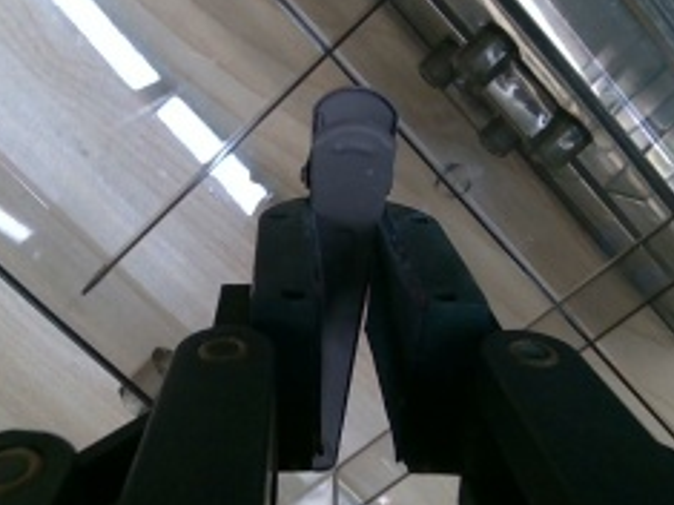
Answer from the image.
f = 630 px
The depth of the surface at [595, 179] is 20.2cm.
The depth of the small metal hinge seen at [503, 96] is 19.2cm.
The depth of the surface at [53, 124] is 18.3cm.
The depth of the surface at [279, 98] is 18.7cm.
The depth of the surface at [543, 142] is 19.7cm.
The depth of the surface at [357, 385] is 21.6cm.
